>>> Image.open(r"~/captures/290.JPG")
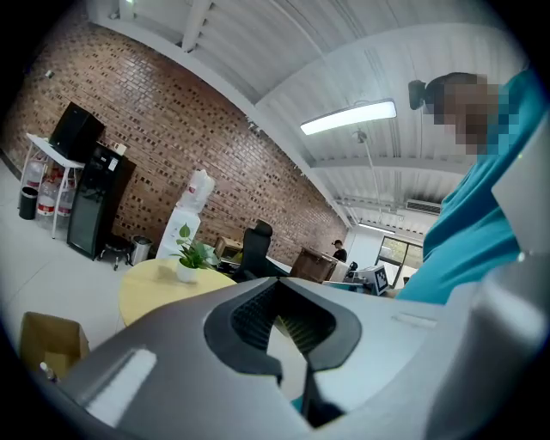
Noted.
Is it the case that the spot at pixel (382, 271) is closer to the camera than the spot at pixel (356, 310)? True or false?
false
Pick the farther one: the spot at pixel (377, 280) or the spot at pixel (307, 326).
spot at pixel (377, 280)
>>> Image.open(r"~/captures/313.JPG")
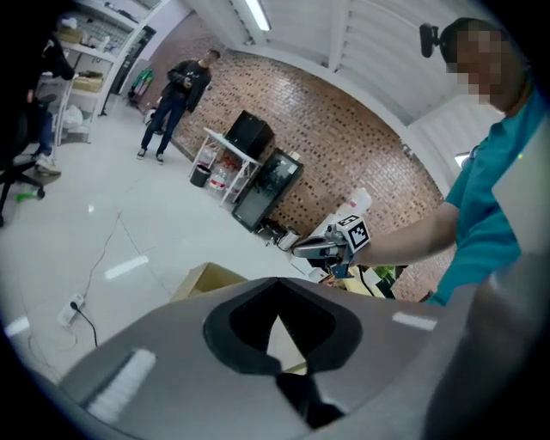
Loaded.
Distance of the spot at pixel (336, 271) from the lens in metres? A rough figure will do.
0.30
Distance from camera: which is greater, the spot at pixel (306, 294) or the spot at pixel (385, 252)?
spot at pixel (385, 252)
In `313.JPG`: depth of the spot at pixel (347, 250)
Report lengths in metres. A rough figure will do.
0.28
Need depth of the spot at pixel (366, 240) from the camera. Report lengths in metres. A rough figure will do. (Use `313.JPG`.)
0.28
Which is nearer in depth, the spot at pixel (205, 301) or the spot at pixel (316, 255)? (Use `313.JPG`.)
spot at pixel (205, 301)
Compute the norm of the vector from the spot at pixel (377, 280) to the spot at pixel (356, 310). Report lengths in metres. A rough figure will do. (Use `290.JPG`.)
0.30
